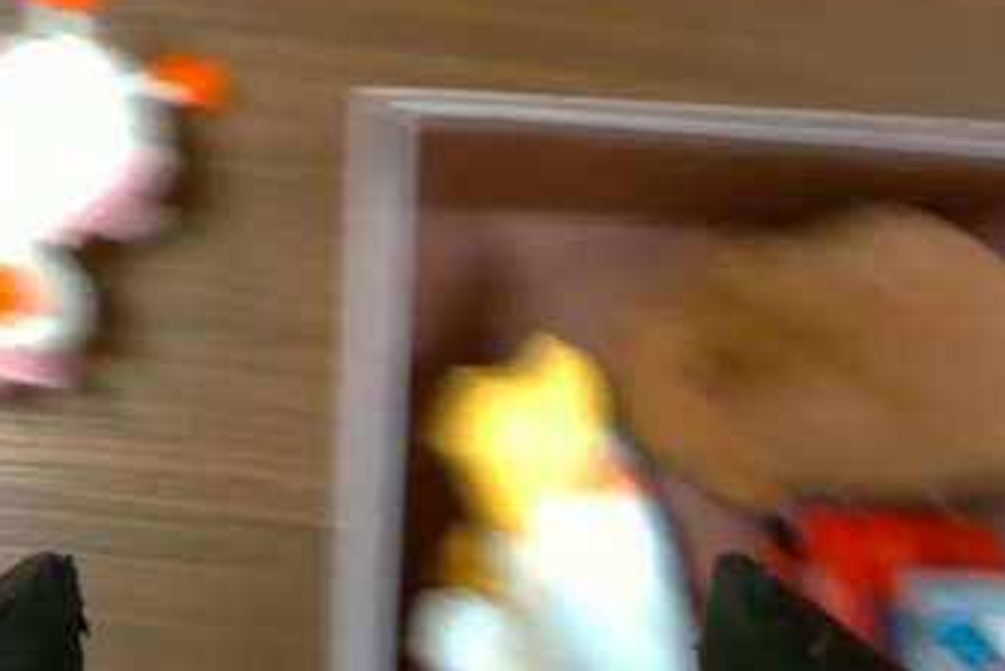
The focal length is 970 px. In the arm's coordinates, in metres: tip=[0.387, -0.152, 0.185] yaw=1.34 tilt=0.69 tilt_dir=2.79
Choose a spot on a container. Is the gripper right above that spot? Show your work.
Container: at (526, 198)
Going straight down, the gripper lands at: (332, 521)
Error right in the picture ≈ 0.056 m
Error up in the picture ≈ 0.095 m
Picture right, in the arm's axes = (cos(yaw), sin(yaw)) = (cos(1.34), sin(1.34)) = (0.229, 0.973)
Picture up, in the arm's axes = (-sin(yaw), cos(yaw)) = (-0.973, 0.229)
Move = error right * picture right + error up * picture up = 0.056 * (0.229, 0.973) + 0.095 * (-0.973, 0.229) = (-0.080, 0.076) m
Goal = tip + move = (0.387, -0.152) + (-0.080, 0.076) = (0.307, -0.076) m
Length of the move = sqrt((-0.080)^2 + 0.076^2) = 0.110 m
Lined up (within 0.02 m)? 0.110 >= 0.02, so no
